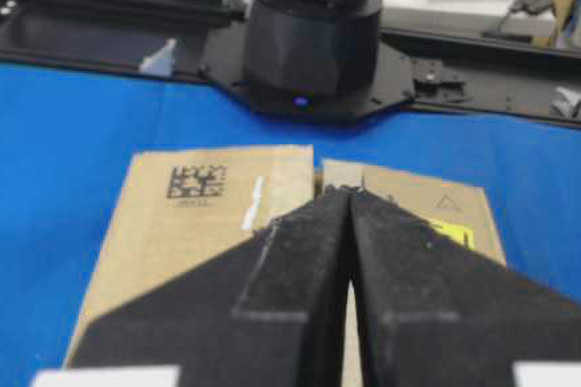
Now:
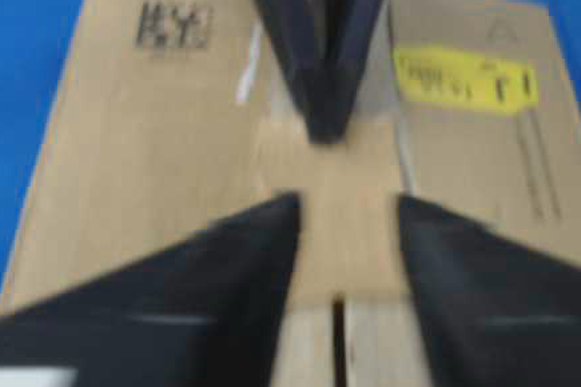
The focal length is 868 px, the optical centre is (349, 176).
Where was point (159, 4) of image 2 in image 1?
[185, 168]
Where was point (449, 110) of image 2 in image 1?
hidden
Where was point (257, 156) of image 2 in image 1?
hidden
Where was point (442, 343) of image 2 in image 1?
on the gripper
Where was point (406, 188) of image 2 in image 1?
hidden
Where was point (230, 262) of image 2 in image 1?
on the gripper
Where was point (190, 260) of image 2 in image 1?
on the gripper
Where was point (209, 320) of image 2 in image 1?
on the gripper
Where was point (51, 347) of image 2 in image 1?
on the gripper
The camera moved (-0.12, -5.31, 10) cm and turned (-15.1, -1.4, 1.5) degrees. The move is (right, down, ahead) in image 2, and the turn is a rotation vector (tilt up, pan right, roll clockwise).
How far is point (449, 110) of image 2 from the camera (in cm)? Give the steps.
Match in image 1: hidden, so can't triangulate
Estimated depth ≈ 34.1 cm
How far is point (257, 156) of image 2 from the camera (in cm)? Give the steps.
Match in image 1: hidden, so can't triangulate
Estimated depth ≈ 30.6 cm
